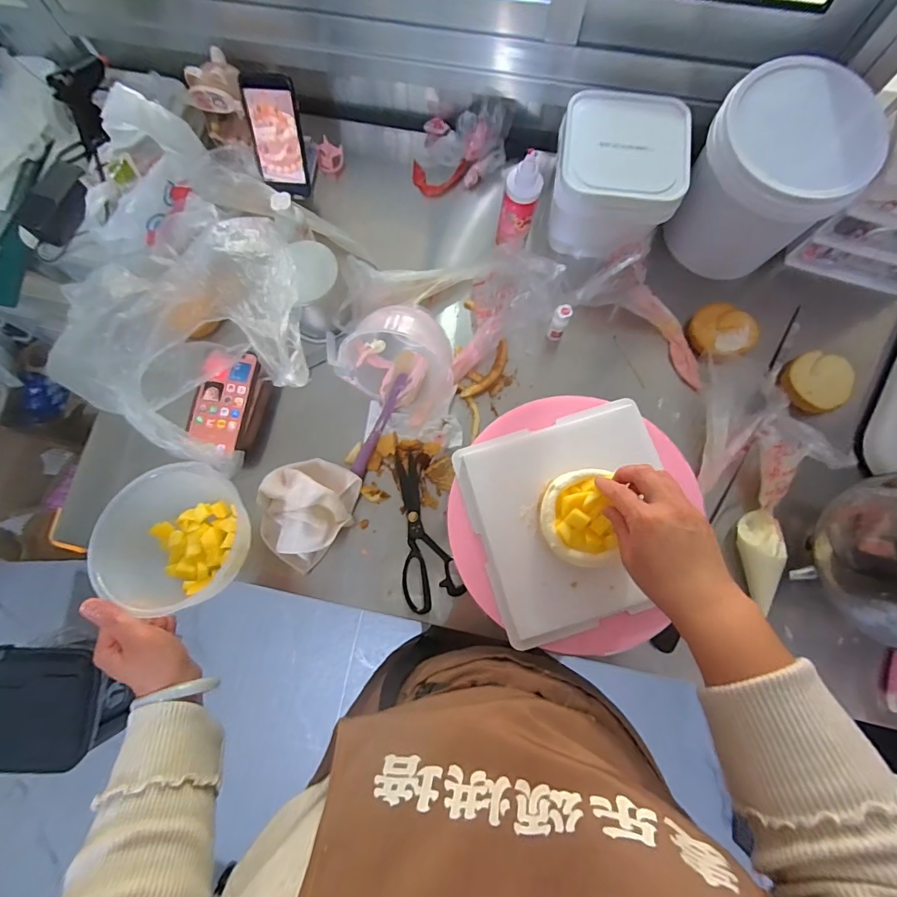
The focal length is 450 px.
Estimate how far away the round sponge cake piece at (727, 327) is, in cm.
67.8
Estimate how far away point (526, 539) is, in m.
0.497
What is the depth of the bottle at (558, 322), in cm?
66.6
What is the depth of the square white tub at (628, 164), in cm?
67.5
